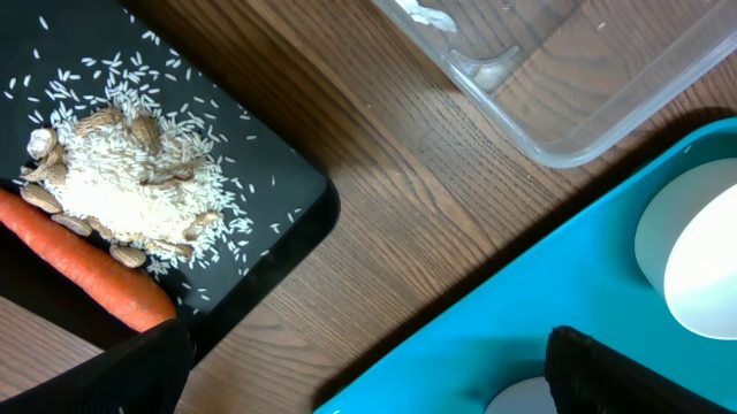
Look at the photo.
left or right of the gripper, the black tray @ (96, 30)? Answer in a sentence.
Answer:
It's left for the black tray @ (96, 30).
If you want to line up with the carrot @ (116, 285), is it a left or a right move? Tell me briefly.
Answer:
Confirmed: left.
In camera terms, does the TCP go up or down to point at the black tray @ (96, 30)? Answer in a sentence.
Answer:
It's up.
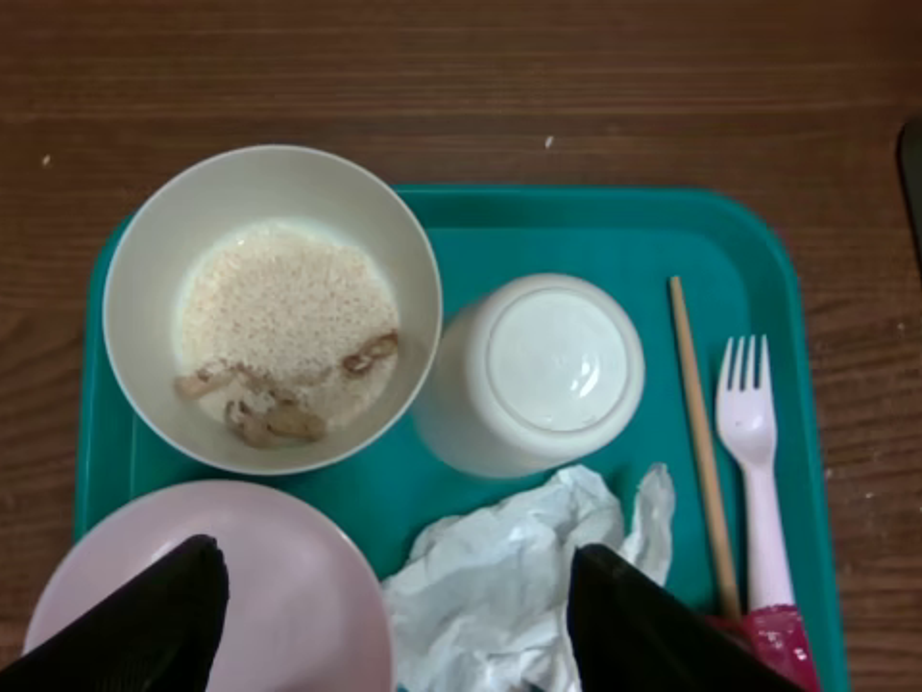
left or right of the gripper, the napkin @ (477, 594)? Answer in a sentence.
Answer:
It's right for the napkin @ (477, 594).
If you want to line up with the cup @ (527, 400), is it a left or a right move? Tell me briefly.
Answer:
Confirmed: right.
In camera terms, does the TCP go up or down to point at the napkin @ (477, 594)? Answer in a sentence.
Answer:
It's down.
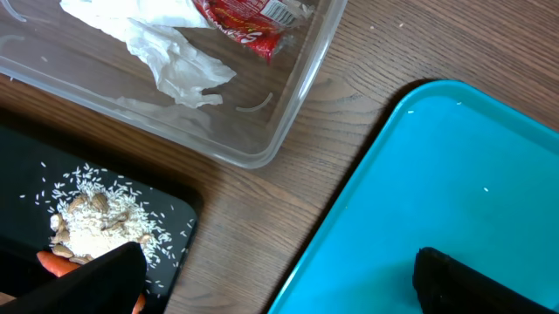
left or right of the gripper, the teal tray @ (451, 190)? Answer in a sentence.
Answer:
It's right for the teal tray @ (451, 190).
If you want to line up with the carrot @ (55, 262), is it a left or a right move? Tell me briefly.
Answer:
Confirmed: left.
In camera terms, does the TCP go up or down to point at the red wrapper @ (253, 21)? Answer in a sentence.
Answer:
It's up.
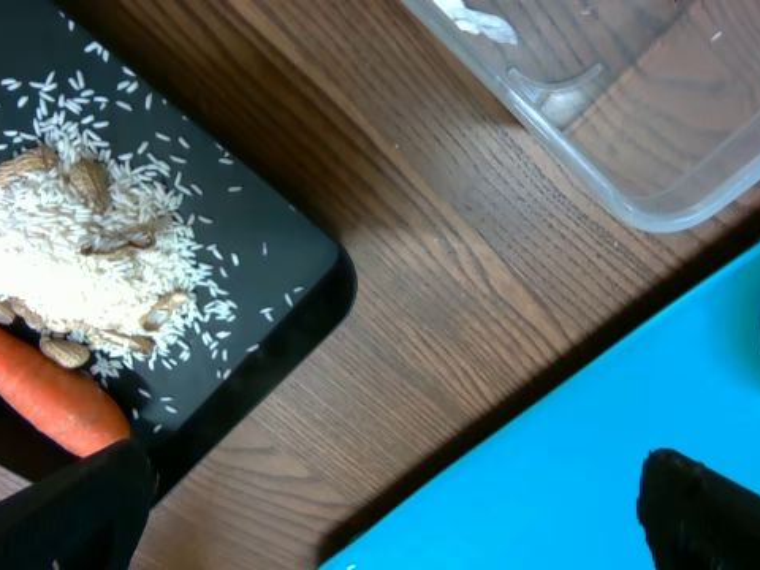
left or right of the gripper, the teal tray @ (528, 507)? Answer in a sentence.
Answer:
It's right for the teal tray @ (528, 507).
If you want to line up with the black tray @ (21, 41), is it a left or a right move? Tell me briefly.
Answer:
Confirmed: left.
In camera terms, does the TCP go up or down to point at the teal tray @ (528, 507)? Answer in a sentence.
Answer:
It's down.
